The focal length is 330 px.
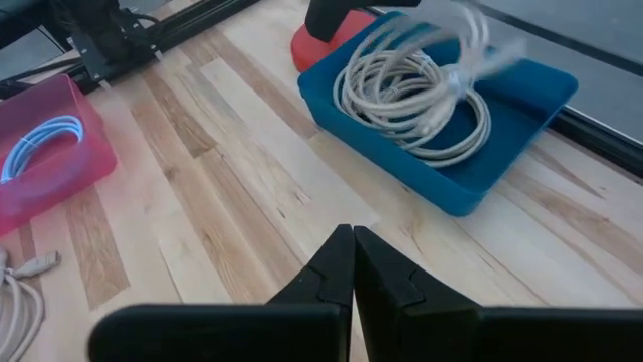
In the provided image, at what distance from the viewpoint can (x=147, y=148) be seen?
1.567ft

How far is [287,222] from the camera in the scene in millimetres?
372

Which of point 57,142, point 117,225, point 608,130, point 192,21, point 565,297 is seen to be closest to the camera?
point 565,297

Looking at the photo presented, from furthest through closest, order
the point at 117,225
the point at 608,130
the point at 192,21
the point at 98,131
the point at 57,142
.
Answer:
the point at 192,21
the point at 57,142
the point at 98,131
the point at 117,225
the point at 608,130

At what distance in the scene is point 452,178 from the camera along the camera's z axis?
0.364 m

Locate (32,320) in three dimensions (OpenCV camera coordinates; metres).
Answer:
(-0.319, 0.151, 0.355)

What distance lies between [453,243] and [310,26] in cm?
24.7

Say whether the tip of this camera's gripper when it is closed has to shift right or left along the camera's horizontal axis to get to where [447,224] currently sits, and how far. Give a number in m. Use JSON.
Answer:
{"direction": "right", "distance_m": 0.120}

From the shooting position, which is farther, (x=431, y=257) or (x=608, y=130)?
(x=608, y=130)

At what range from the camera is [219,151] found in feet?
1.480

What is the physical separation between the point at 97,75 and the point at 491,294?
26.49 inches

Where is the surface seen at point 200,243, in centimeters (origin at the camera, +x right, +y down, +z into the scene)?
(-14.2, 7.1, 37.5)

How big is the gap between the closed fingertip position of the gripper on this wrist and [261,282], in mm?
255

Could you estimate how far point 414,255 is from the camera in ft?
1.075

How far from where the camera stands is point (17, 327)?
348 mm

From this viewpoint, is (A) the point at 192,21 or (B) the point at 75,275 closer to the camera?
(B) the point at 75,275

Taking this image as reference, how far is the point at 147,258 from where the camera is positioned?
37.5 centimetres

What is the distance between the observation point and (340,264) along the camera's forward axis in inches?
2.93

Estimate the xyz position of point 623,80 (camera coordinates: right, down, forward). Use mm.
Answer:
(1397, -473, 1504)

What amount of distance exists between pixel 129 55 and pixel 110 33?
0.142 ft

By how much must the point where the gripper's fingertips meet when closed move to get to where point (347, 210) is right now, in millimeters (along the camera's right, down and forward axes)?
(17, 13, 259)

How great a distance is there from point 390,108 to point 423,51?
0.496 ft

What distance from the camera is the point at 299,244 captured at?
0.354 metres

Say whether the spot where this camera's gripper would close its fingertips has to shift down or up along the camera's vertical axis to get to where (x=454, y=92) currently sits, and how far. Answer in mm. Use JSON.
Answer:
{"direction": "up", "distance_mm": 118}

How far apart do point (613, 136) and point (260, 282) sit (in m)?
0.409

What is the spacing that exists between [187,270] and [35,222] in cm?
25.2

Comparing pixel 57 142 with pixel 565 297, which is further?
pixel 57 142
